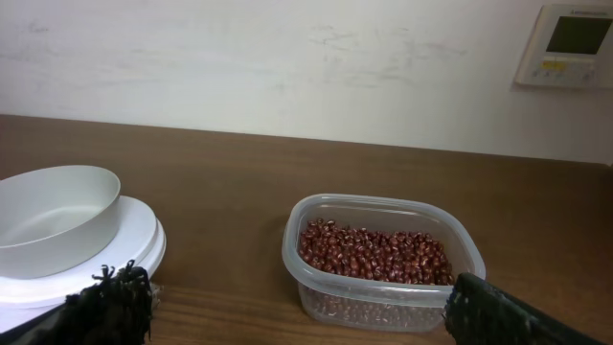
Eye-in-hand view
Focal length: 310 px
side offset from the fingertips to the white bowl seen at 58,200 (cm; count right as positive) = -25.2
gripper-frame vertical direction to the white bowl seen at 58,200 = down
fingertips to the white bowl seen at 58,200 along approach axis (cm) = 20.1
